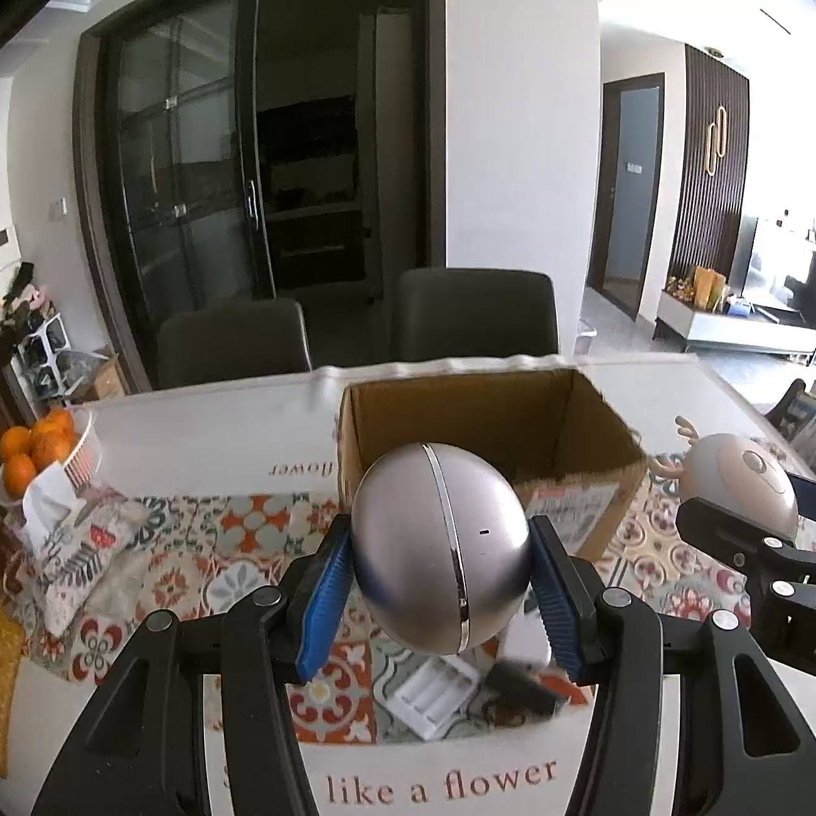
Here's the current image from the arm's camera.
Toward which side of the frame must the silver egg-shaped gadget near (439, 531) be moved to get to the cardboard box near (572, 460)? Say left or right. Right
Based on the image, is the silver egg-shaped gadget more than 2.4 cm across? Yes
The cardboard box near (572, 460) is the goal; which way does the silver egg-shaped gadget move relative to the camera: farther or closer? Farther
